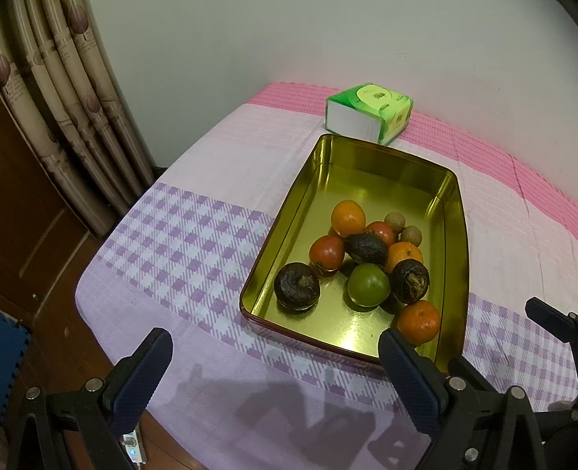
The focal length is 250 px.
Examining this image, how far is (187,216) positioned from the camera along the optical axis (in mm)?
287

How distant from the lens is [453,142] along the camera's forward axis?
15.34 inches

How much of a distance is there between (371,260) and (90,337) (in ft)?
3.320

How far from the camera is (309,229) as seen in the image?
26.9 centimetres

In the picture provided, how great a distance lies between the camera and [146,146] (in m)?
0.963

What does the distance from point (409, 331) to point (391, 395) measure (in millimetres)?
58

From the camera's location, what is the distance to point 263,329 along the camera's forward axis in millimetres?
208

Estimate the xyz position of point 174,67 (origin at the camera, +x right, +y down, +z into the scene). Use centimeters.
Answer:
(-33.4, -52.0, 58.7)

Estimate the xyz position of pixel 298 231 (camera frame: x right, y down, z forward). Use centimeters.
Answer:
(1.0, -0.4, 26.8)

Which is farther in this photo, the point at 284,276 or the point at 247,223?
the point at 247,223

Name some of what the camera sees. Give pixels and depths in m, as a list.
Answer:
- power strip [134,451]: 0.442 m

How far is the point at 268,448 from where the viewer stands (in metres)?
0.146

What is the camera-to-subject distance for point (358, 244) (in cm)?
21.0

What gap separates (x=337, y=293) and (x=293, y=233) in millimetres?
79

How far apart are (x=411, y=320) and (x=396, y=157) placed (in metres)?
0.196

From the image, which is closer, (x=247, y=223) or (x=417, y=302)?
(x=417, y=302)

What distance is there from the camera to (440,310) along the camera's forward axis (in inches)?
8.28

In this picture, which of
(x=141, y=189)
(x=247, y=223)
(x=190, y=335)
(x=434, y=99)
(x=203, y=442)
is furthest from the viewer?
(x=141, y=189)
